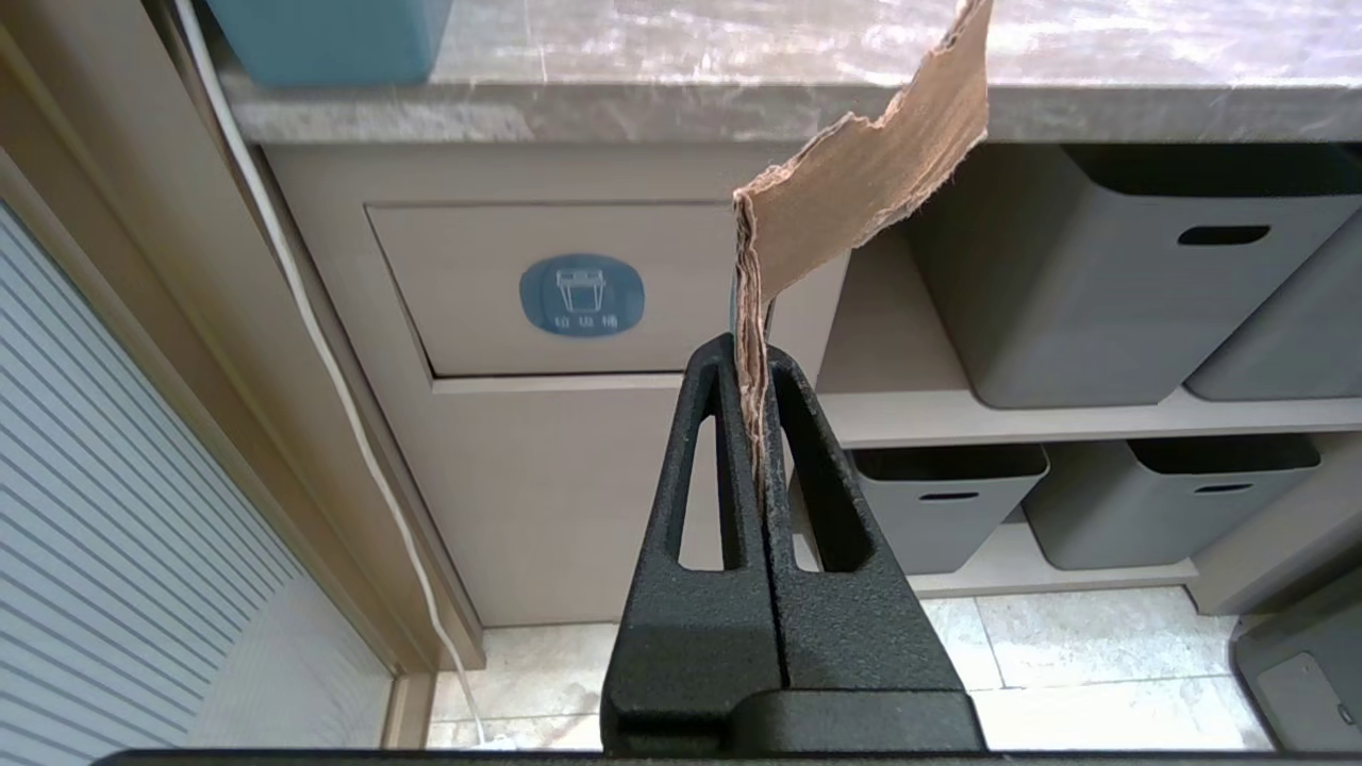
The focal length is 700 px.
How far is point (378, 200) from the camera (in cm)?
46.8
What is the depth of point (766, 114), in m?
0.406
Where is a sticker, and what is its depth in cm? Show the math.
Position in the image: (579, 288)
Endpoints: (520, 295), (644, 295)
Apparent span = 644 - 520 = 124 px
Real span ~ 9.9 cm
Distance from the camera = focal length * real span / apparent span = 700 * 9.9 / 124 = 55.9 cm
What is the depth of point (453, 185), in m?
0.463
